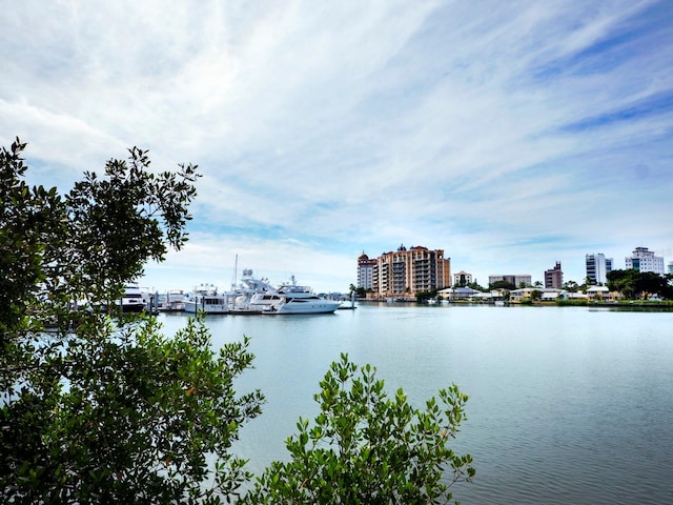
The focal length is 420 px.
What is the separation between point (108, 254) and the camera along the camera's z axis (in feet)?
13.7

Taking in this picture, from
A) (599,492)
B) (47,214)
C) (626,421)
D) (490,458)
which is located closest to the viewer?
(47,214)

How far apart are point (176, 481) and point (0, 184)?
316 cm

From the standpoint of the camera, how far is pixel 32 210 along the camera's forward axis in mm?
3447

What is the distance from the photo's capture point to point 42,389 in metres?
4.48

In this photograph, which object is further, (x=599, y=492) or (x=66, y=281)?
(x=599, y=492)

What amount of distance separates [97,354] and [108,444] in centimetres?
97

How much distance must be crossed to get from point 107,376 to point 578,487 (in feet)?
37.2

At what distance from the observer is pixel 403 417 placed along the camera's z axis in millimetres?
4391

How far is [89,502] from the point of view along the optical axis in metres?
3.21

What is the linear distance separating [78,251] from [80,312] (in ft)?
2.70

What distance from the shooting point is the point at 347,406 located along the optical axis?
457cm

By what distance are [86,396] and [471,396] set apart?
18.2 metres

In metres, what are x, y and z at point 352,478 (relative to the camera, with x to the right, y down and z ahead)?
(0.15, 2.12, 3.93)

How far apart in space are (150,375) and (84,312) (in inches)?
41.5

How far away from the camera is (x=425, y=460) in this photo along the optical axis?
4.18m

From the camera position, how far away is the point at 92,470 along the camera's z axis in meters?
3.39

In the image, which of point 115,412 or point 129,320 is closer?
point 115,412

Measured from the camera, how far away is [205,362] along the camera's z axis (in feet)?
16.3

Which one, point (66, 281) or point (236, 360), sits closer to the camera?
point (66, 281)

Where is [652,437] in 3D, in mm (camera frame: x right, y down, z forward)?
(10424, 6088, 13812)

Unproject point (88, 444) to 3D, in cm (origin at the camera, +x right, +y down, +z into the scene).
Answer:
(-223, 173, 377)

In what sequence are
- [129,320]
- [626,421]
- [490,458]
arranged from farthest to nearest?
[626,421] → [490,458] → [129,320]
